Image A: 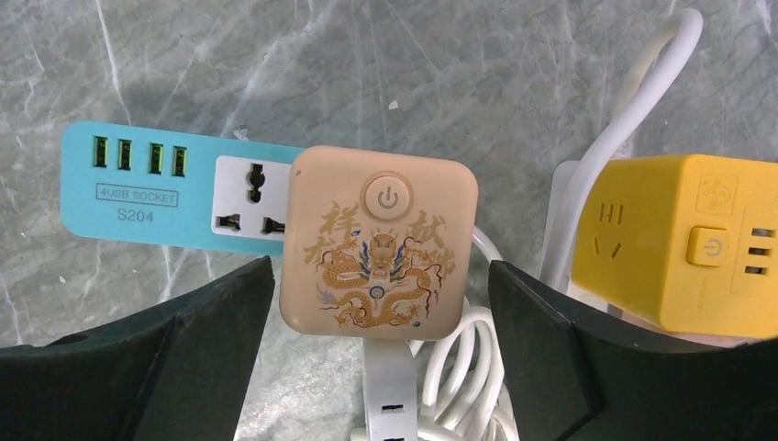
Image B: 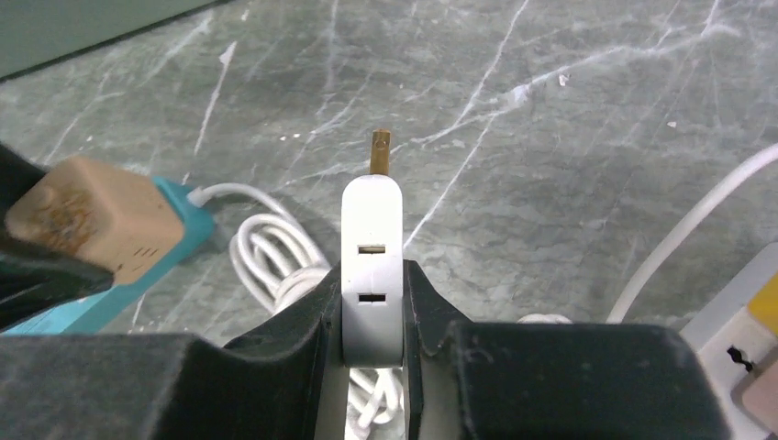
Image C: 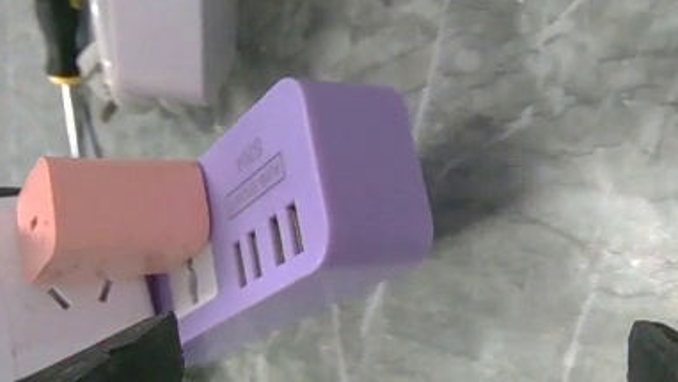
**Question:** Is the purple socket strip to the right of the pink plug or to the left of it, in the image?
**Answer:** Right

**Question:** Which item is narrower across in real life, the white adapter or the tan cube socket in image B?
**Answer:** The white adapter

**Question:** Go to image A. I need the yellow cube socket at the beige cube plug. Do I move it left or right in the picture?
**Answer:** Left

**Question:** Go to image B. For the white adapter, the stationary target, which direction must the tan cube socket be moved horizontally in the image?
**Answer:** Right

